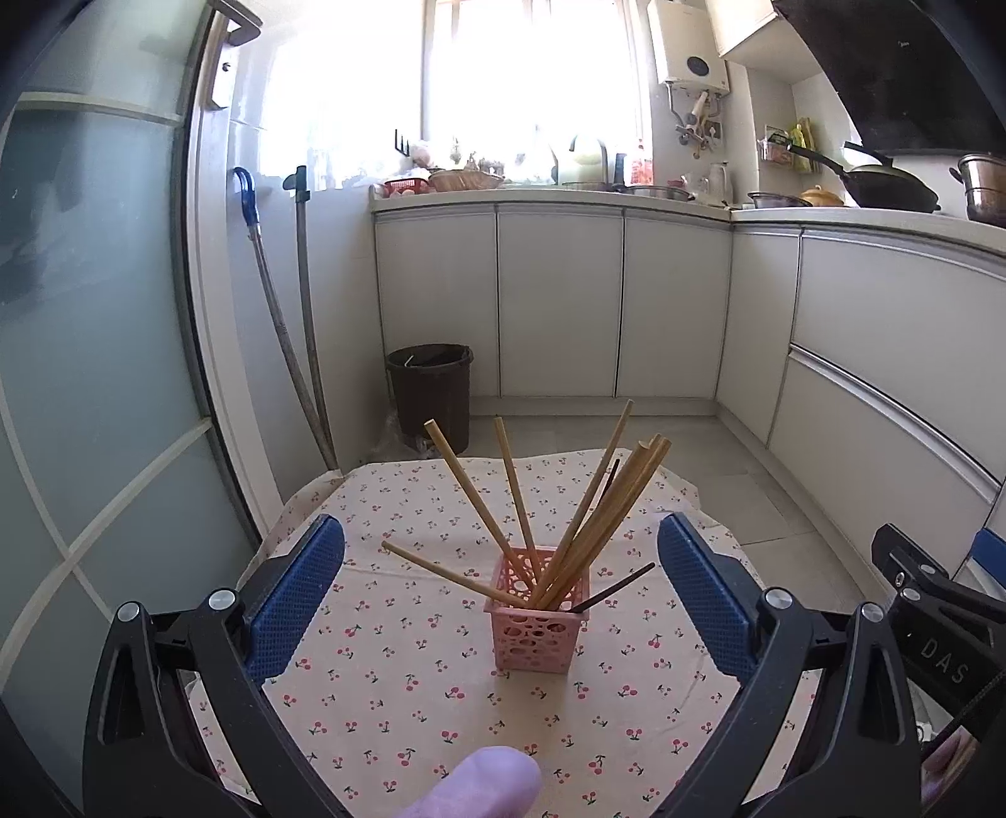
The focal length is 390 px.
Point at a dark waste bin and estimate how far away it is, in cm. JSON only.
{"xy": [427, 373], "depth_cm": 100.6}
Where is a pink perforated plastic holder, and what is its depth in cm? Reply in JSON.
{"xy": [529, 640], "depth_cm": 26.9}
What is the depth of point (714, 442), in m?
1.179
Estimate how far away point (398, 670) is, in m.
0.290
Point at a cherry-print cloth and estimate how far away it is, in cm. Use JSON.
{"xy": [393, 686], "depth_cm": 27.4}
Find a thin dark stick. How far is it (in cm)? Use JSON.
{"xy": [588, 603], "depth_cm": 24.4}
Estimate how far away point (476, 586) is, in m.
0.247
